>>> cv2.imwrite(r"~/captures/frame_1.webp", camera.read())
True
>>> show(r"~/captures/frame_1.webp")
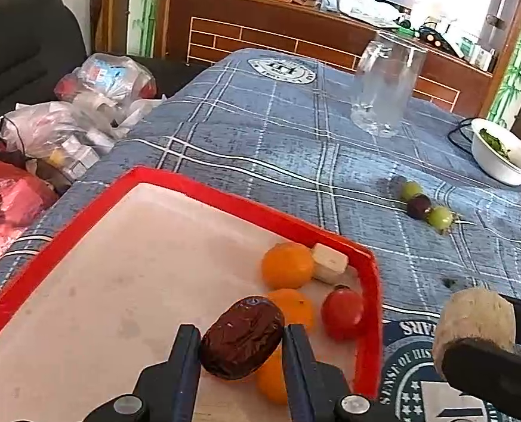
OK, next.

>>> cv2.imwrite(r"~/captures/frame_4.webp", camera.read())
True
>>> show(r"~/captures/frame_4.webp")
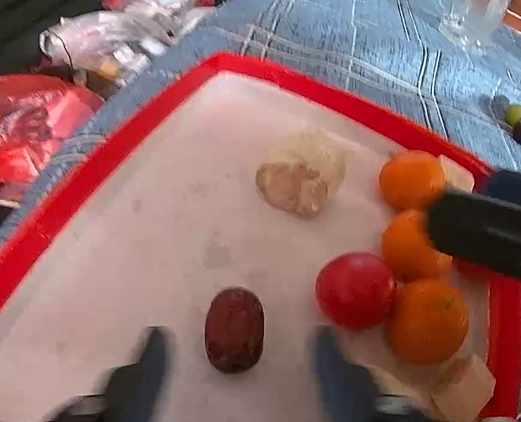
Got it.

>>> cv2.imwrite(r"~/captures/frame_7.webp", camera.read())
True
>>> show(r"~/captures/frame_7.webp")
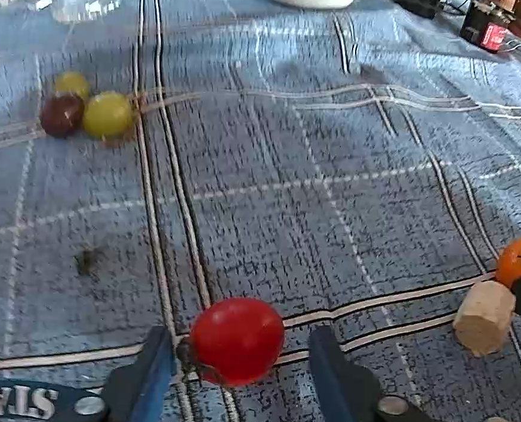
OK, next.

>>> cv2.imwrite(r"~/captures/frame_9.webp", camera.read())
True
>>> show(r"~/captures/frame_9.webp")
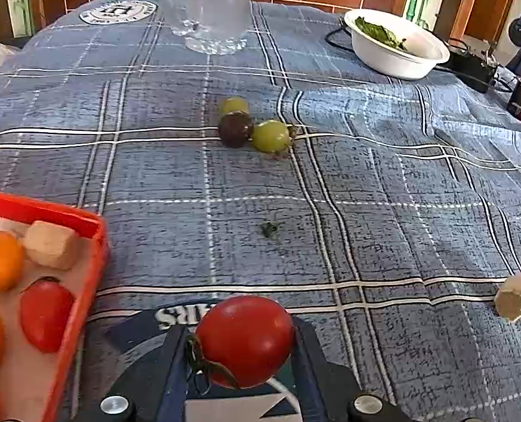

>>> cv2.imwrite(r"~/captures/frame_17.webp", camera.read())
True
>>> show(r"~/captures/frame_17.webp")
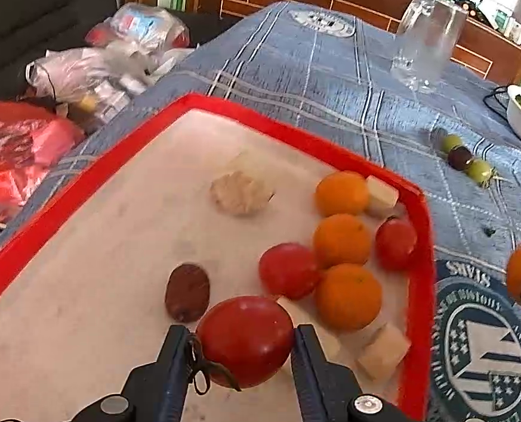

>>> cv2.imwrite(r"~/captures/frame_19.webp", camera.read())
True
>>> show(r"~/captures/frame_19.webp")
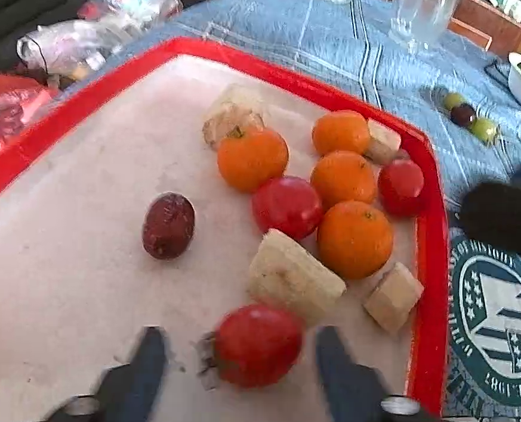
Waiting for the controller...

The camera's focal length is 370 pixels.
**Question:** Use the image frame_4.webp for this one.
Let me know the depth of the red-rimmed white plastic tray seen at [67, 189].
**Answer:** 5.2 inches

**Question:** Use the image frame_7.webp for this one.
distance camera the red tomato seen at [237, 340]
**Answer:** 4.1 inches

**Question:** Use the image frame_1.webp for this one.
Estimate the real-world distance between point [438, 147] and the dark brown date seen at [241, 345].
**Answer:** 21.7 inches

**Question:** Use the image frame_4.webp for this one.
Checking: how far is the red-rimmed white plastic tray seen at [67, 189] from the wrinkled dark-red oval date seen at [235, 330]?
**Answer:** 3.4 inches

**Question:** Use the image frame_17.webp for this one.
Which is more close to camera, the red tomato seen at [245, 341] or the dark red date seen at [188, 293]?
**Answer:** the red tomato

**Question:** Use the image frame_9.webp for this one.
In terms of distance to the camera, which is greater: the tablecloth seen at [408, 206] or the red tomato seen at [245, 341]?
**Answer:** the tablecloth

